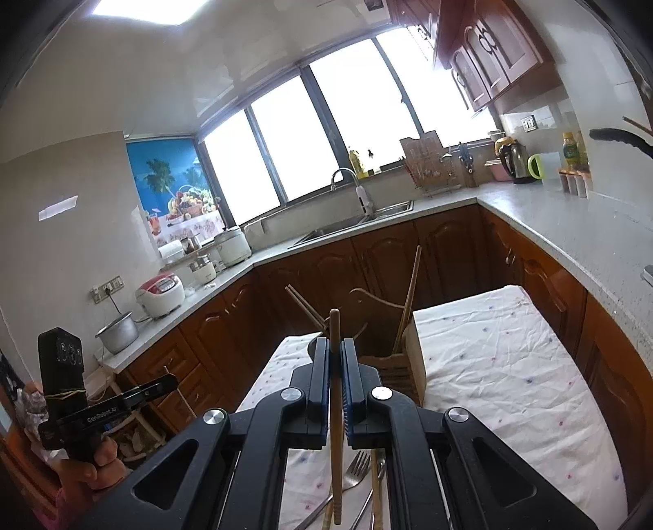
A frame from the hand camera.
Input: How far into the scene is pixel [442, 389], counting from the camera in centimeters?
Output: 33.8
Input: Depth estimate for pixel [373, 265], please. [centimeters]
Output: 138.4
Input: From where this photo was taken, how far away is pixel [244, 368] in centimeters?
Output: 138.2
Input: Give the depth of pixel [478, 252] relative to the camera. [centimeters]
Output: 115.5
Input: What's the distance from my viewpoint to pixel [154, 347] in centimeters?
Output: 91.4
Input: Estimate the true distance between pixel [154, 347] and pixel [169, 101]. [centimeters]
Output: 181.0
